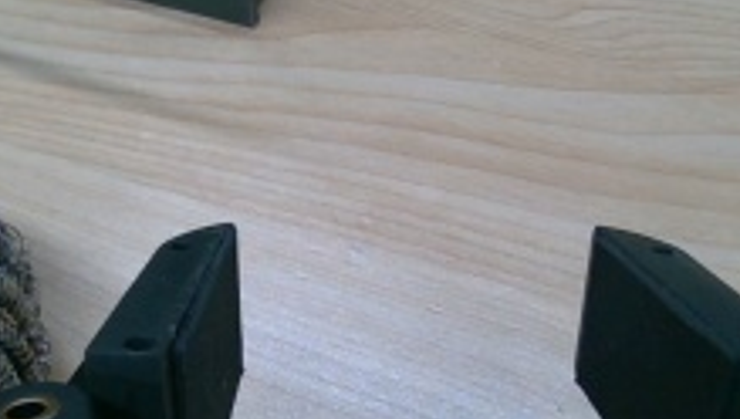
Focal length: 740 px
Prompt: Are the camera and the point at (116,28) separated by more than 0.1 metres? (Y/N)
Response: Y

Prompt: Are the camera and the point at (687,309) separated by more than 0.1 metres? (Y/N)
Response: N

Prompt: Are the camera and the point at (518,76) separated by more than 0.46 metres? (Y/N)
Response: N

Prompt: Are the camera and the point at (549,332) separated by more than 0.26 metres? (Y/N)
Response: N

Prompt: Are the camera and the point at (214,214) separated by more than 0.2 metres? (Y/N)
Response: N

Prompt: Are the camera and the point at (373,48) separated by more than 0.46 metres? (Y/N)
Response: N

